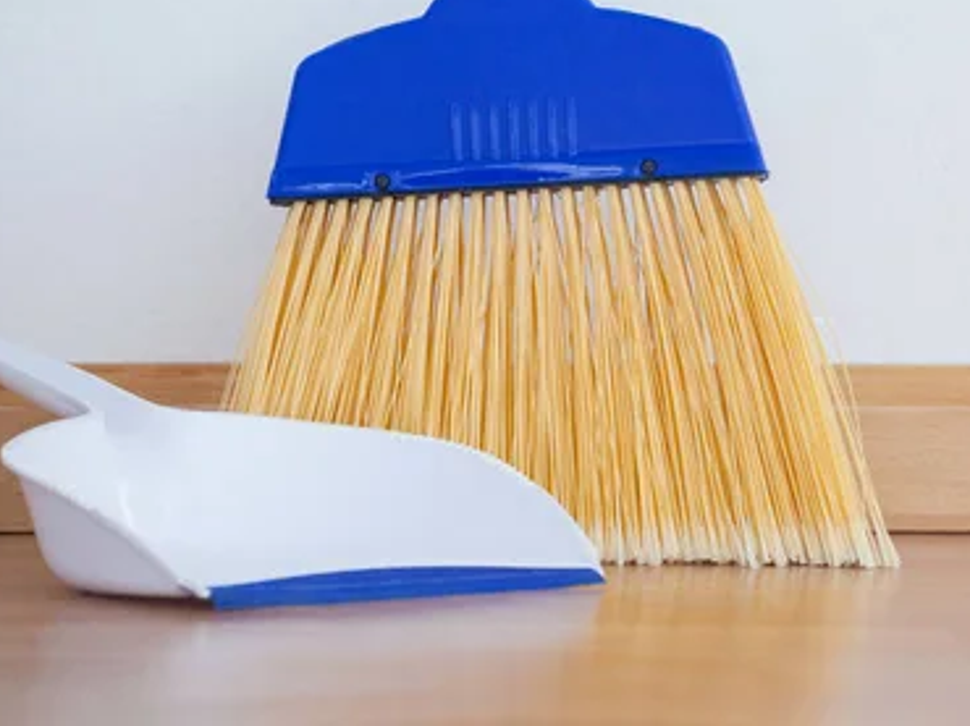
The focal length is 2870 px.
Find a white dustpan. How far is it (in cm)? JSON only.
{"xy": [266, 504], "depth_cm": 120.8}
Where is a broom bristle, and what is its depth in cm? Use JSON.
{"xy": [583, 357], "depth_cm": 133.4}
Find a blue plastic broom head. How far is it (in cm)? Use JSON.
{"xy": [512, 93], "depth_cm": 135.6}
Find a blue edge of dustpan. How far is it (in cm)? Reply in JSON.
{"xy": [394, 583], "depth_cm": 119.8}
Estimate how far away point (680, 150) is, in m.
1.344
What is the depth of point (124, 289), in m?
1.483
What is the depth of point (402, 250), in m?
1.356
